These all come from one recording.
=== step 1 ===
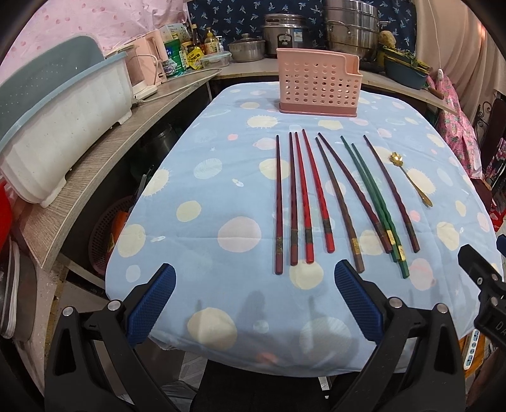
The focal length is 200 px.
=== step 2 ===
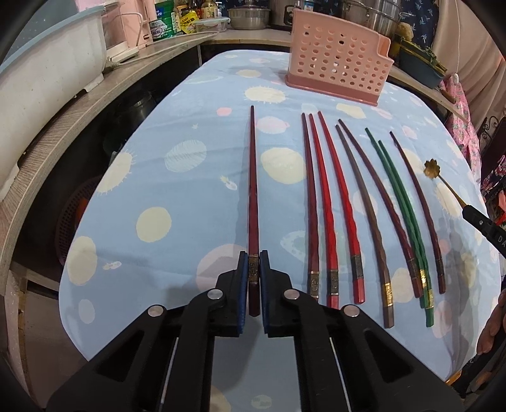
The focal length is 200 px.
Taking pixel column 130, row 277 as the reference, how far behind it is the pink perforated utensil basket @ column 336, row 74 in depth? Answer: Approx. 122 millimetres.
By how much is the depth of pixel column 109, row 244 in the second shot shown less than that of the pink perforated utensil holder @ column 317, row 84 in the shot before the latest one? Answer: 188 millimetres.
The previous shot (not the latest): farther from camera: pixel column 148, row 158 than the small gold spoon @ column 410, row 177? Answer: Yes.
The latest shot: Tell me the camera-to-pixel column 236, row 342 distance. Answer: Approx. 108 millimetres.
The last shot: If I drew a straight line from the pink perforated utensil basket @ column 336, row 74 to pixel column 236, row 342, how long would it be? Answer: Approx. 375 millimetres.
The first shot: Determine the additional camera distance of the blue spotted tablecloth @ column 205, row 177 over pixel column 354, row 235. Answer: Approx. 87 millimetres.
